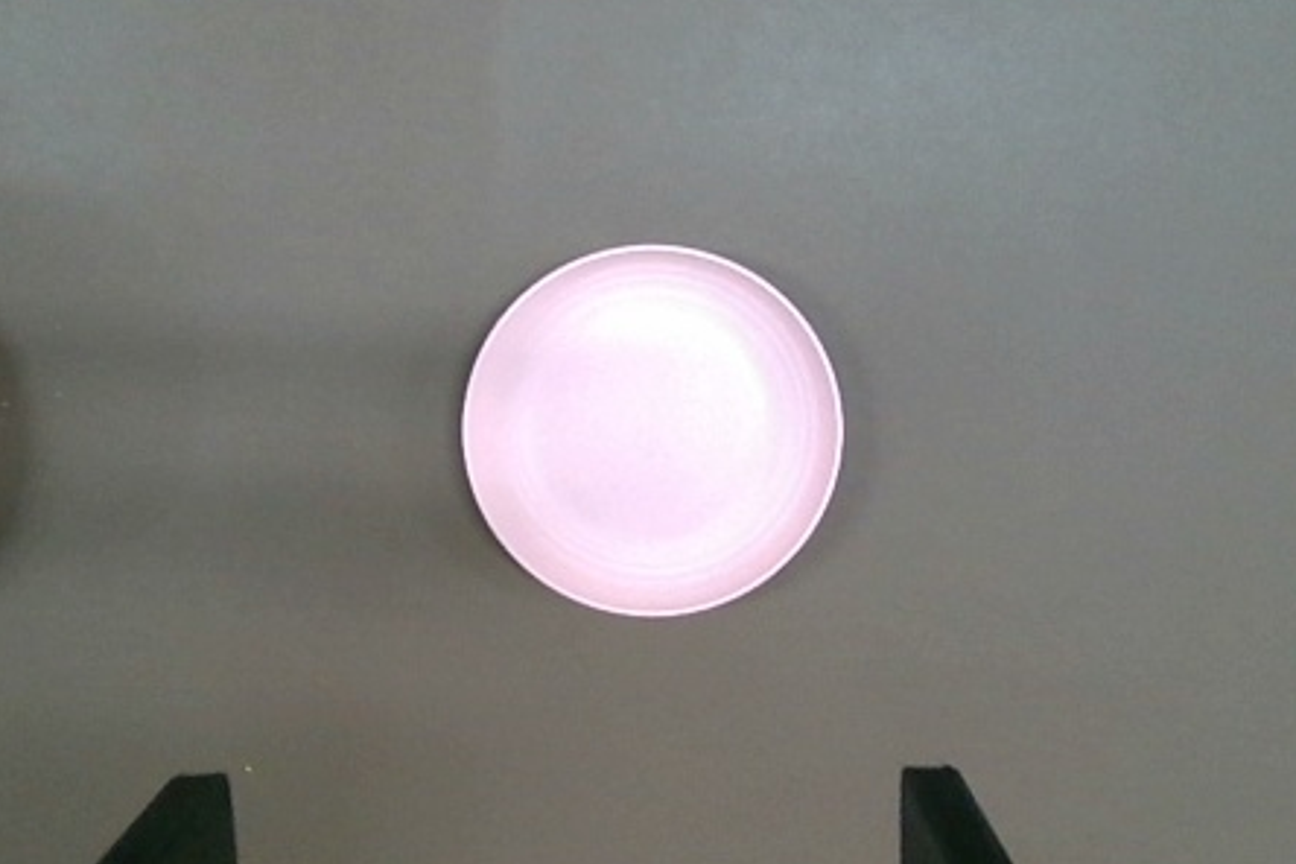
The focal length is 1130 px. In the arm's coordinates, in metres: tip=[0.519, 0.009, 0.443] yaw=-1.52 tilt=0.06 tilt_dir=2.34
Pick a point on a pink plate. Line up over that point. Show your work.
Pink plate: pixel (652, 421)
Spot straight below the gripper: (651, 367)
Gap right in the image ≈ 0.000 m
Gap up in the image ≈ -0.029 m
Image right, in the arm's axes = (cos(yaw), sin(yaw)) = (cos(-1.52), sin(-1.52)) = (0.051, -0.999)
Image up, in the arm's axes = (-sin(yaw), cos(yaw)) = (0.999, 0.051)
Move = gap right × image right + gap up × image up = 0.000 × (0.051, -0.999) + (-0.029) × (0.999, 0.051) = (-0.029, -0.001) m
Goal = tip + move = (0.519, 0.009) + (-0.029, -0.001) = (0.490, 0.008) m
Distance to move = √((-0.029)² + (-0.001)²) = 0.029 m
Already lined up (within 0.02 m)? 0.029 ≥ 0.02, so no
